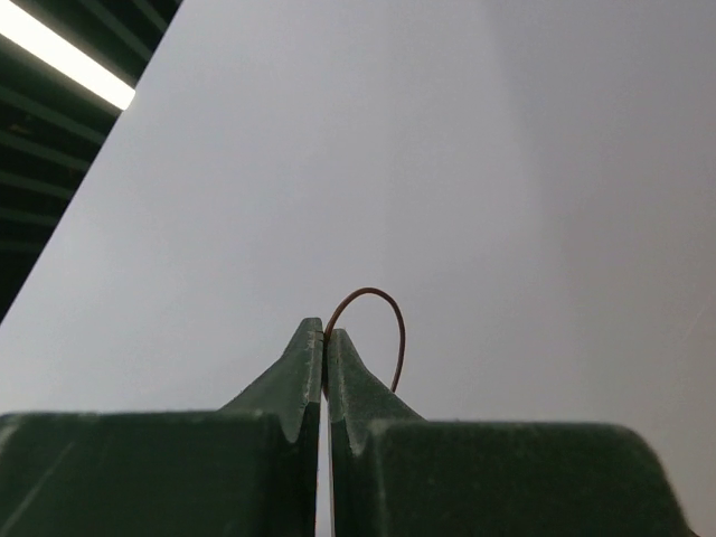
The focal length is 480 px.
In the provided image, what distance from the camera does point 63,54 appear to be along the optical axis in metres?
1.616

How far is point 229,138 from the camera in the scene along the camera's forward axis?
0.554 metres

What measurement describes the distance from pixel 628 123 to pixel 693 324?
0.229 meters

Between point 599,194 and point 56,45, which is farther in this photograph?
point 56,45

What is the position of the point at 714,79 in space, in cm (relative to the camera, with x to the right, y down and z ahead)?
(38.3, -20.3, 54.0)

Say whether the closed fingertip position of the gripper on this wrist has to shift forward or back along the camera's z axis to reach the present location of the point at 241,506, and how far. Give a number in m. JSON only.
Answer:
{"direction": "back", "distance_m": 0.116}

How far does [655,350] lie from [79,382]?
66.3 centimetres

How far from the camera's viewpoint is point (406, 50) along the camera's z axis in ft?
1.775

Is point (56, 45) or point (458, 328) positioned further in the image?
point (56, 45)

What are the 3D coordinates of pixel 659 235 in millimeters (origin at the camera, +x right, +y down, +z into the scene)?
(328, -36, 542)

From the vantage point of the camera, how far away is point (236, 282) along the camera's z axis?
556 mm

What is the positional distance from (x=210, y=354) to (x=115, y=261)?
16.0 centimetres

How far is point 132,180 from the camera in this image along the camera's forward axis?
56.1 centimetres

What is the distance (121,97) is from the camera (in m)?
1.960

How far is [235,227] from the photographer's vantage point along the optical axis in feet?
1.821

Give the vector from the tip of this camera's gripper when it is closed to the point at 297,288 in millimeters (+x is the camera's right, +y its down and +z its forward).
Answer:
(-61, 3, 405)

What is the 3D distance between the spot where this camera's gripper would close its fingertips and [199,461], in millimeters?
117

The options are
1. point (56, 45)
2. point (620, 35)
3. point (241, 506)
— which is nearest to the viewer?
point (241, 506)

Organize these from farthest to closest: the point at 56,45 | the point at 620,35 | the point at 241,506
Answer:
1. the point at 56,45
2. the point at 620,35
3. the point at 241,506

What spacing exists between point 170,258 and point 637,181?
532mm

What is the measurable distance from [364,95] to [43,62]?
157.2 centimetres

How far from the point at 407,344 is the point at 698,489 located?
34.6 centimetres

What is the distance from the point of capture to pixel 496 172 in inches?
21.33

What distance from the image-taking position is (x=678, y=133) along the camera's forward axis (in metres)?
0.541

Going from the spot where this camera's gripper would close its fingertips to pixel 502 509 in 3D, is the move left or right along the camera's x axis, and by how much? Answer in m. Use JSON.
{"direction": "right", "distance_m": 0.019}

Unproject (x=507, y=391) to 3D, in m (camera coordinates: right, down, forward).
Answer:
(0.166, 0.137, 0.549)
